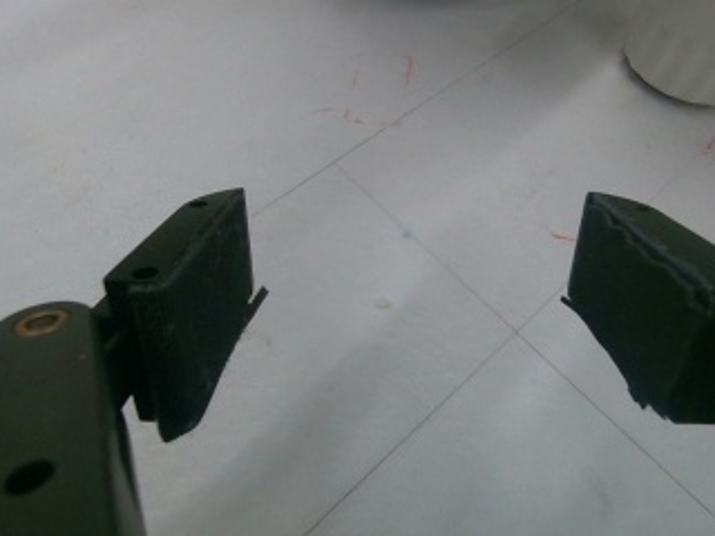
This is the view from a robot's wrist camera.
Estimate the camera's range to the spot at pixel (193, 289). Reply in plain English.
The range from the camera to the spot at pixel (193, 289) is 8.2 cm.

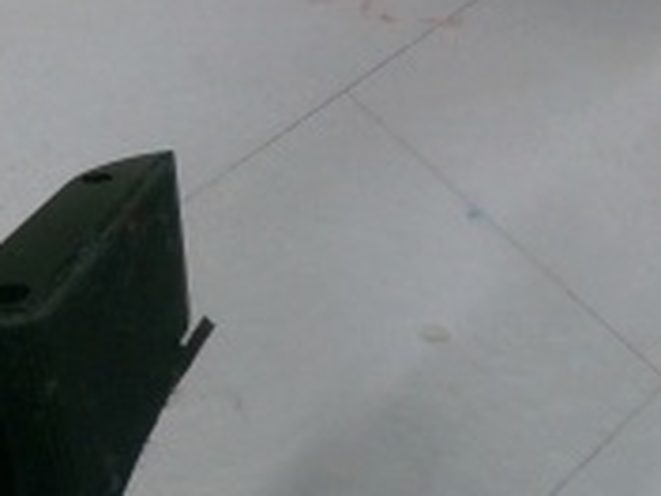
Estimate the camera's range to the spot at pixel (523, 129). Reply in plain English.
The range from the camera to the spot at pixel (523, 129) is 17.3 cm.

